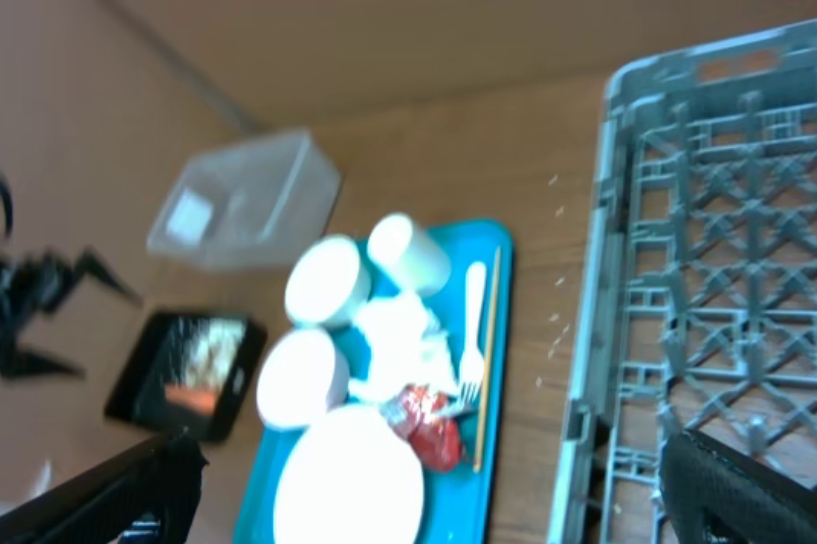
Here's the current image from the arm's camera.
Figure out the distance from the fingertips to the red snack wrapper at <429, 433>. Roughly is fine.
Approximately 39 cm.
Would the small white cup at <406, 252> remain out ahead of the end effector after it moves 20 cm forward?
Yes.
Where's the small white cup at <406, 252> relative to the claw, left or right?
Left.
